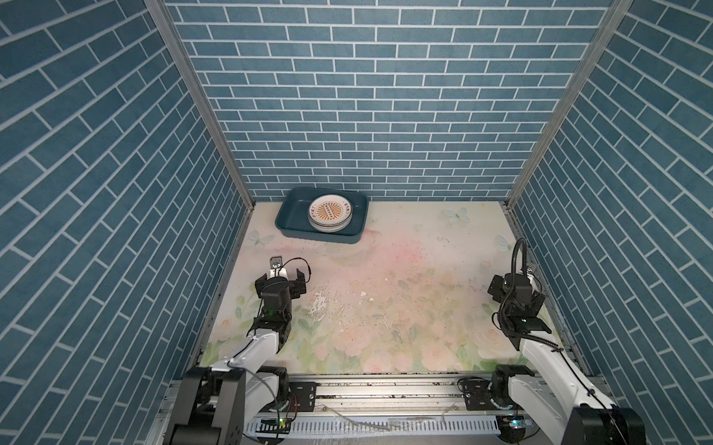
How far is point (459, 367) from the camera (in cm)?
80.5
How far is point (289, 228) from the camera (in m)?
1.14
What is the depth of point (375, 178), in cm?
118.5
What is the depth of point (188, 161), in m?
0.87
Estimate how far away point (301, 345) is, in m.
0.85
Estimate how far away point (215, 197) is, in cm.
102.1
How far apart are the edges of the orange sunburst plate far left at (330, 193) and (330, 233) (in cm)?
19.0
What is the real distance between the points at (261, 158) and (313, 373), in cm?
82.1
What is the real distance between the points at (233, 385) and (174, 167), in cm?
67.6
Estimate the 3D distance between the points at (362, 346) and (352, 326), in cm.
7.0
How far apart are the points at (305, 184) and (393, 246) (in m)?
0.48
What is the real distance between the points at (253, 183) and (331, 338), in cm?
76.4
